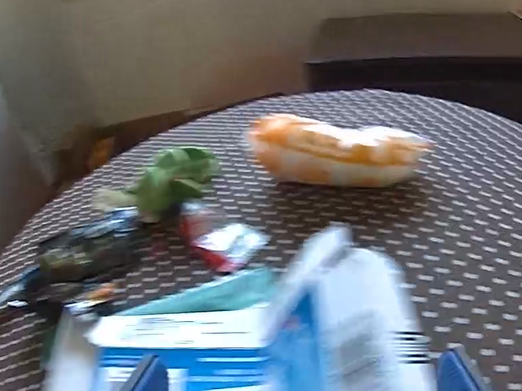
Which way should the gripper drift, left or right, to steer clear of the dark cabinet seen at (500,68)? left
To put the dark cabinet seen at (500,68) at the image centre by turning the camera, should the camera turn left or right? right
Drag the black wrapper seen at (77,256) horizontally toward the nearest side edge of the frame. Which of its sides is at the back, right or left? right
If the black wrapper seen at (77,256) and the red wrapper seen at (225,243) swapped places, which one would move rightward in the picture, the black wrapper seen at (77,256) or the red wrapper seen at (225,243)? the black wrapper
